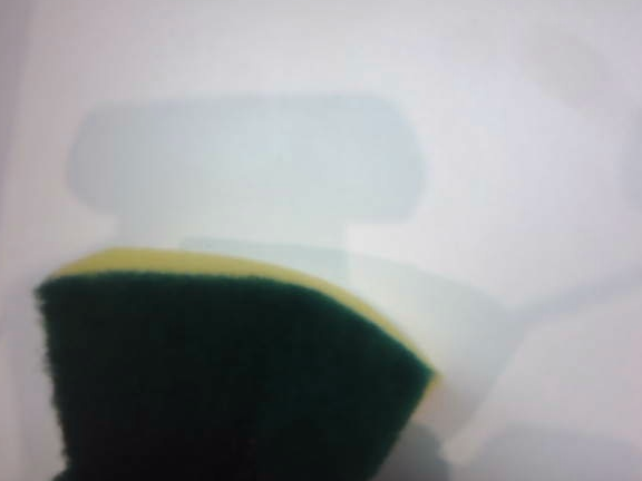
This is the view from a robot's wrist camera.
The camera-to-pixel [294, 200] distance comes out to 10.6 cm.
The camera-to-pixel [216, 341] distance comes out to 8.7 cm.
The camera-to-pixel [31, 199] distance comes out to 12.6 cm.
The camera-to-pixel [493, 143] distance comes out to 9.5 cm.
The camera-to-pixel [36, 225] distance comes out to 12.5 cm.
